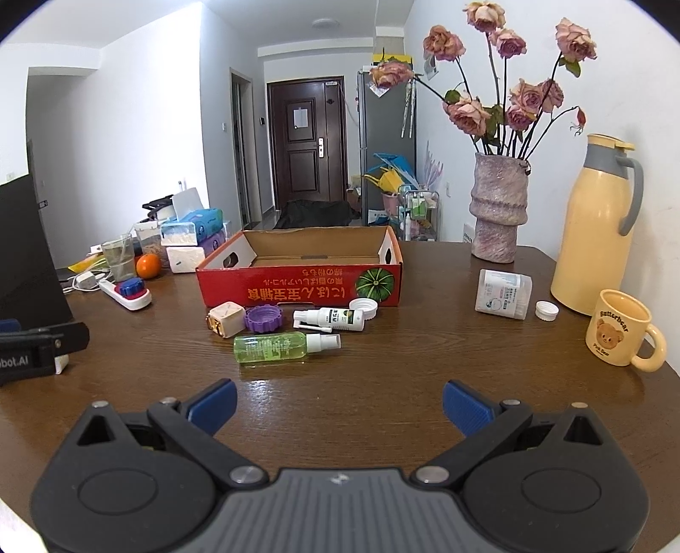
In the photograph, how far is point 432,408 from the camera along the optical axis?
30.3 cm

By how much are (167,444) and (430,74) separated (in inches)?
104.41

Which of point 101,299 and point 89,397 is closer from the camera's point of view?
point 89,397

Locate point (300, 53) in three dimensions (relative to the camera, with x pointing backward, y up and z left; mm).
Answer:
(-3583, 3787, 623)

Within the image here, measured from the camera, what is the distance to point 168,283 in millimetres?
616

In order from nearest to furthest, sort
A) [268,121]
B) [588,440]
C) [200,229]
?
[588,440] → [200,229] → [268,121]

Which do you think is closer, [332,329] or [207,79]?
[332,329]

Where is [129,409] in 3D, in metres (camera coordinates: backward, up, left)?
(-0.297, -0.120, 0.250)

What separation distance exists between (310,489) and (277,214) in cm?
481.0

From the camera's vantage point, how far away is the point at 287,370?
1.195 feet

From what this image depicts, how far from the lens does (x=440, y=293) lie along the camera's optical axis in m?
0.528

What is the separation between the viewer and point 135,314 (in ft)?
1.636

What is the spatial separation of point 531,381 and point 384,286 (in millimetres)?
252

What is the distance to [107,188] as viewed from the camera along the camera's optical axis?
256.6cm

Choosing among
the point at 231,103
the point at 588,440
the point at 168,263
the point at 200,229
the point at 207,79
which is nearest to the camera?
the point at 588,440

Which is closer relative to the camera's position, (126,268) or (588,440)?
(588,440)

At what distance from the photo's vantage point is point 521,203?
0.572 metres

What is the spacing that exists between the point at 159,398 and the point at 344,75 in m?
4.974

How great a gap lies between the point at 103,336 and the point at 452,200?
6.249 ft

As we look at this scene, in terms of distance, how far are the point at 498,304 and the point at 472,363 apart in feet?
0.436

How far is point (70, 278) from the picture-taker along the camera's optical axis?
0.686 metres

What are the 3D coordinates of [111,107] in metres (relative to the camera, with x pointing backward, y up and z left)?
(-2.132, 2.079, 2.405)

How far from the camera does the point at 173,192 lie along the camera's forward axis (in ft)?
8.633
